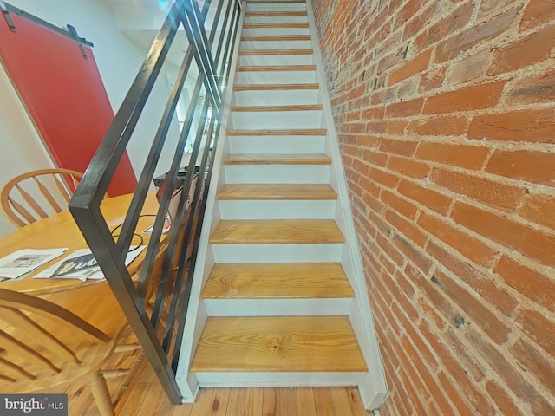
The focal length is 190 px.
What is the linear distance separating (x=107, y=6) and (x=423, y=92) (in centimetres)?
413

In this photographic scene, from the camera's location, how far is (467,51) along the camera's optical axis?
0.46m

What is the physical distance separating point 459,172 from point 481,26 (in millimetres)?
321

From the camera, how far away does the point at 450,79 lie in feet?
1.67

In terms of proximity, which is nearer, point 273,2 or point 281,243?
point 281,243

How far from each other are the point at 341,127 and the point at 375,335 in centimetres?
124

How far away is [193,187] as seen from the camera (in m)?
1.15

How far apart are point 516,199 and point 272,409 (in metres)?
1.23

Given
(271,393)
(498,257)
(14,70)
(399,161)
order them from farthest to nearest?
(14,70)
(271,393)
(399,161)
(498,257)

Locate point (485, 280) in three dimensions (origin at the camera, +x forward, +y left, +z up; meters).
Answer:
(0.42, -0.45, -0.16)

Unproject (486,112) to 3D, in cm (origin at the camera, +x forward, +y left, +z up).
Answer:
(43, -46, 21)

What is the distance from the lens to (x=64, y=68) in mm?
2059

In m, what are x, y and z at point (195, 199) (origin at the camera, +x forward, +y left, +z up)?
(1.15, 0.48, 0.05)

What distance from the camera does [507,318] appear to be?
38 centimetres

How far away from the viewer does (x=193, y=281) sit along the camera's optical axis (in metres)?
1.07

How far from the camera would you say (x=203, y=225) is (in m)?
1.21

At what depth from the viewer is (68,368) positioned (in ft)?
2.43

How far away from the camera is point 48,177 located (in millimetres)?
1936

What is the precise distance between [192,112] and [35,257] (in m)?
0.99

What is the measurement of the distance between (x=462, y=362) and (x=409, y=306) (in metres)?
0.19

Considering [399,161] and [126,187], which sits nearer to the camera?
[399,161]

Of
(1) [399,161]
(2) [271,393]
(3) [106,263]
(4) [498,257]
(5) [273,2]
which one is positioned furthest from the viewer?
(5) [273,2]

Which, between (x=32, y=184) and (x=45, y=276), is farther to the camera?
(x=32, y=184)
